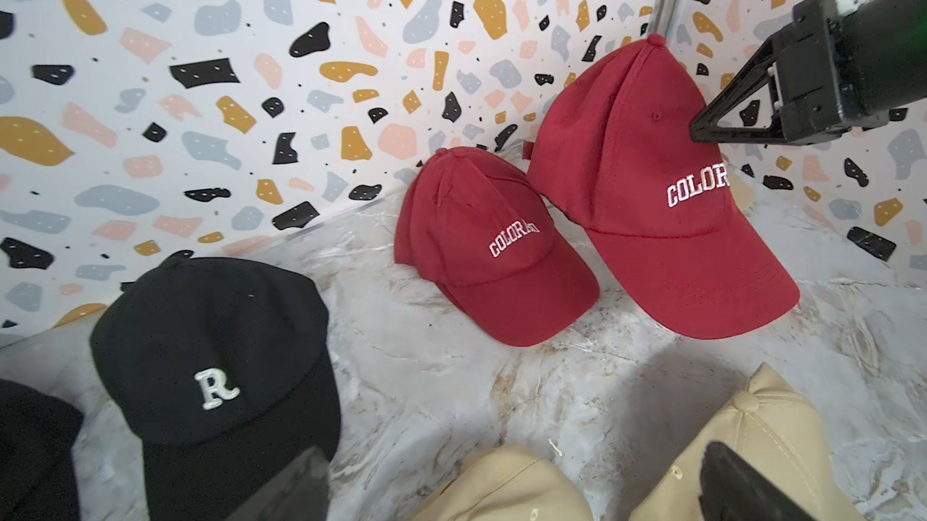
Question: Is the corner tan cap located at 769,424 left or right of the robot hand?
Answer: right

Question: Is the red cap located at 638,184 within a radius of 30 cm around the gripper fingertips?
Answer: yes

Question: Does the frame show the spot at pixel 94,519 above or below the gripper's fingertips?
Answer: below

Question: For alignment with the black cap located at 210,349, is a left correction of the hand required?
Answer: yes

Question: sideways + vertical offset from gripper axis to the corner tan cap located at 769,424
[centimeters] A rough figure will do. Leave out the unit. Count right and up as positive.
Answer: [18, -13]

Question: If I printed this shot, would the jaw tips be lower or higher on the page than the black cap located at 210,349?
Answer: lower

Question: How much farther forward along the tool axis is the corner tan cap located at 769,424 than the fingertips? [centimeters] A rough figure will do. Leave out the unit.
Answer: 12

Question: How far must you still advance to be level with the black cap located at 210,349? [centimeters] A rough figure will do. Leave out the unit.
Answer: 19

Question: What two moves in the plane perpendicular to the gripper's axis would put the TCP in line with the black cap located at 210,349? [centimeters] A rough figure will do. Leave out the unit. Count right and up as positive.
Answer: [-26, -13]

